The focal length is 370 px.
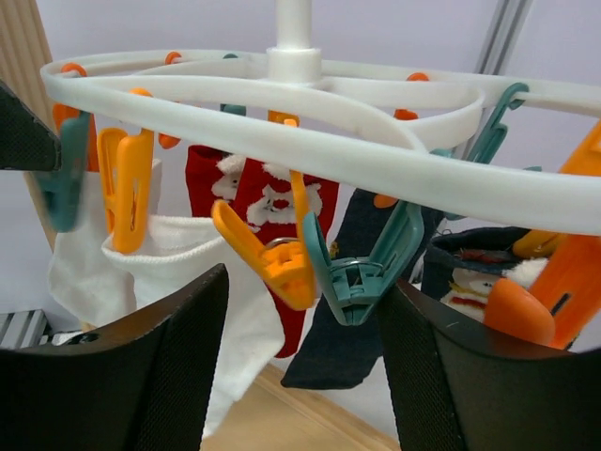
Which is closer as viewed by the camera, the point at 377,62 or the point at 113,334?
the point at 113,334

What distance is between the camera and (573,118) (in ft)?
1.53

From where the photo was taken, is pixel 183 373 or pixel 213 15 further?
pixel 213 15

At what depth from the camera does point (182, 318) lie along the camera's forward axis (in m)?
0.10

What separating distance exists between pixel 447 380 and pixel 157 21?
494mm

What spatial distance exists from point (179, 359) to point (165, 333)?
0.01 m

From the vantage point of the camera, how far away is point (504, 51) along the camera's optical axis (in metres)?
0.53

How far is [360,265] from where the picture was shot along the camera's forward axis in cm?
11.9

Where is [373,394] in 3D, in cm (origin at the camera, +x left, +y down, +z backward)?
(-10.8, 26.3, -55.8)

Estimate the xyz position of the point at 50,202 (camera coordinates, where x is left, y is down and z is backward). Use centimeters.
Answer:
(11.4, -0.8, -16.7)

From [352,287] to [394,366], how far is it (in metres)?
0.03

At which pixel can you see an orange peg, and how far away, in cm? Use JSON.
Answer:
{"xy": [273, 258], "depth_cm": 13.1}

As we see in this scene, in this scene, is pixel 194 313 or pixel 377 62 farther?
pixel 377 62

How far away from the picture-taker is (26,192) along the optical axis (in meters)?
0.51

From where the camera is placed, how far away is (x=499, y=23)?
0.51m

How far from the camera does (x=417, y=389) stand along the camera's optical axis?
0.09 m

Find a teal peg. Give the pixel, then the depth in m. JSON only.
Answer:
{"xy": [362, 272], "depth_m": 0.119}

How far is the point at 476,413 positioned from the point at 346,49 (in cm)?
51.8

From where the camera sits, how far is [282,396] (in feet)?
1.73
